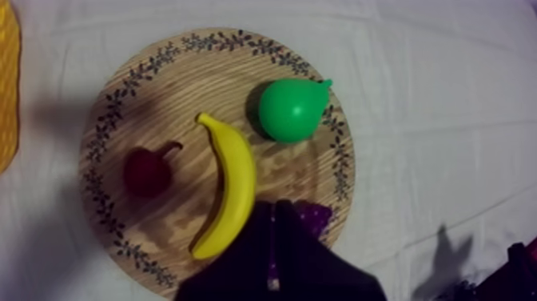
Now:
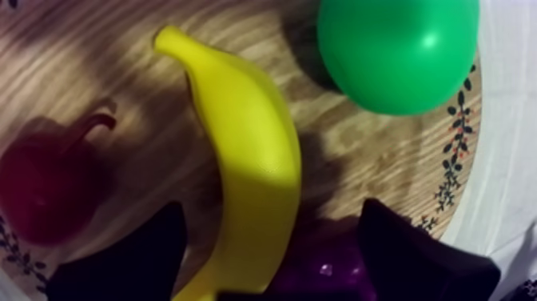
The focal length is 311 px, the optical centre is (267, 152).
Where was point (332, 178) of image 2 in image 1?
[273, 181]
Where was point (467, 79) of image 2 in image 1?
[338, 129]
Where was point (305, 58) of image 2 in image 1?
[255, 126]
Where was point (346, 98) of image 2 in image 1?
[276, 143]
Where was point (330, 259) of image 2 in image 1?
[275, 215]
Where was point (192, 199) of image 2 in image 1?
[208, 190]
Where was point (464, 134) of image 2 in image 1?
[344, 158]
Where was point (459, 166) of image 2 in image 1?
[345, 176]
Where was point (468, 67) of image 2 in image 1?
[317, 117]
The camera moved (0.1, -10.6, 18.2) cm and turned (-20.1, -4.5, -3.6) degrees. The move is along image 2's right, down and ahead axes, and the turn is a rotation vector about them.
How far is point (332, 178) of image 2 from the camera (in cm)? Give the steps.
Same point in image 1: (273, 181)
Lens distortion: small
Corrected for the turn = (273, 181) rotated by (20.1, 4.5, 3.6) degrees = (300, 71)
Shift in y = 71 - 178 = -107 px
Pixels from centre = 71 - 152 = -81 px
Depth = (focal length * move down - pixels from centre * move ahead) / shift = (311 * (-10.6) - (-81) * 18.2) / (-107) = (-3296.6 - (-1474.2)) / (-107) = -1822.4 / (-107) = 17.0 cm
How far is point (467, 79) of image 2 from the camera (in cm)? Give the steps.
Same point in image 1: (338, 129)
Lens distortion: too large to triangulate
Estimated depth ~ 16.2 cm
